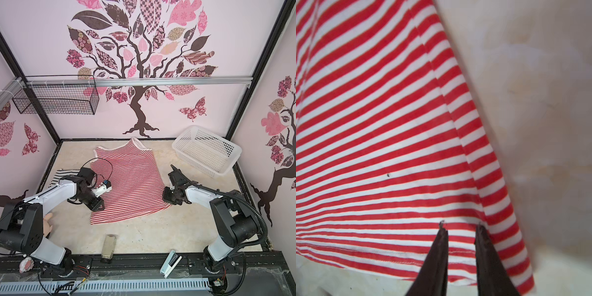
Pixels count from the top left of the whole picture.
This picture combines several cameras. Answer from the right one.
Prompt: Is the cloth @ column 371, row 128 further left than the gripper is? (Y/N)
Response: Y.

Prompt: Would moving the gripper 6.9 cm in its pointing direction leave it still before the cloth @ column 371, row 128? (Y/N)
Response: N.

